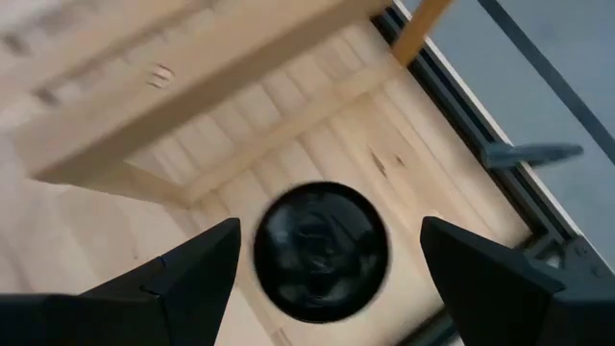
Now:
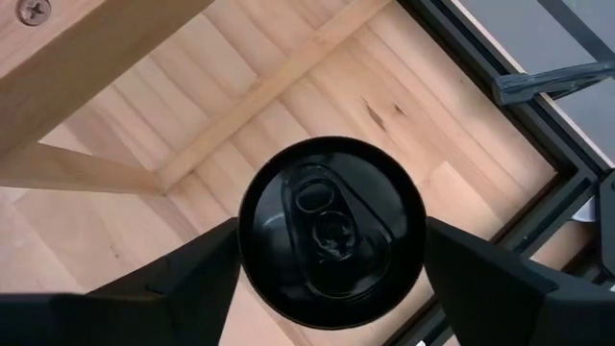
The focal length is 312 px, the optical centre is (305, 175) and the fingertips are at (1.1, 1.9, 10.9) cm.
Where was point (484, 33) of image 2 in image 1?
[478, 105]
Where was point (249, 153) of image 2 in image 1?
[265, 181]
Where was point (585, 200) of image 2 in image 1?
[550, 256]
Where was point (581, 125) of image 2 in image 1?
[555, 193]
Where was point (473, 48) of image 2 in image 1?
[468, 117]
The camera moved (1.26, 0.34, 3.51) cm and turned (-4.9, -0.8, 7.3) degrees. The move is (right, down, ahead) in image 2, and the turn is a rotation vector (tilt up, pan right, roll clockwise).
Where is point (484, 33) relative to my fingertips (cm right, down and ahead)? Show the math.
In image 1: (478, 105)
Lens distortion: small, but there's too little parallax to triangulate reliably
Estimated depth ≈ 24.6 cm
Right of the camera ≈ 14.4 cm
Down from the camera ≈ -11.3 cm
From the fingertips = (right, down, depth) − fingertips = (14.4, -11.3, 24.6) − (1.1, 1.9, 10.9) = (13.3, -13.2, 13.7) cm
Between the fingers? no
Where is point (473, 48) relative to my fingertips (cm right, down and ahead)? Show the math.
In image 1: (468, 117)
Lens distortion: small
With the camera's turn undone = (468, 117) rotated by (4.9, 0.8, -7.3) degrees = (467, 67)
Disparity in y = 67 − 48 = 19 px
Pixels from centre = 67 − 175 = -108 px
Depth = (focal length × move down − pixels from centre × move ahead) / disparity = (312 × 0.34 − (-108) × 3.51) / 19 = (106.08 − (-379.08)) / 19 = 485.16 / 19 = 25.5 cm
Right of the camera ≈ 13.9 cm
Down from the camera ≈ -10.5 cm
From the fingertips = (right, down, depth) − fingertips = (13.9, -10.5, 25.5) − (1.1, 1.9, 10.9) = (12.8, -12.4, 14.6) cm
Between the fingers? no
